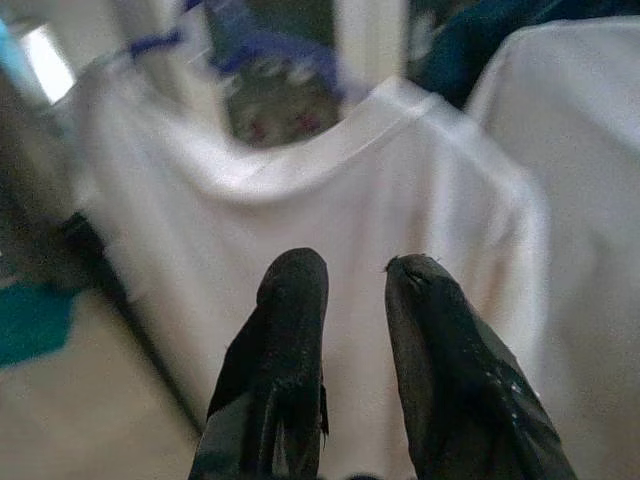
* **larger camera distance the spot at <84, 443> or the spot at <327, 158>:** The spot at <84, 443>
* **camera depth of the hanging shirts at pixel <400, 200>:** 244 mm
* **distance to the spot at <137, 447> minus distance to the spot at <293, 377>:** 761 mm
